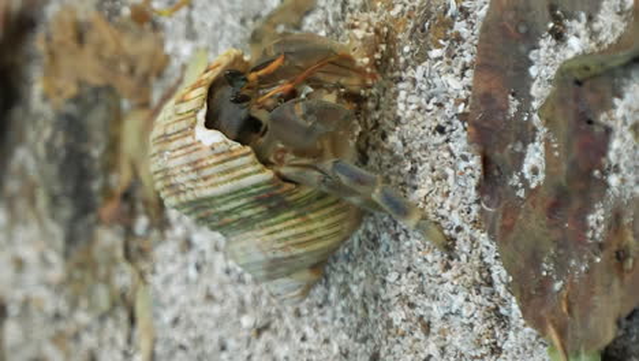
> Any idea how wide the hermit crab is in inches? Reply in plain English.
1.1 inches wide.
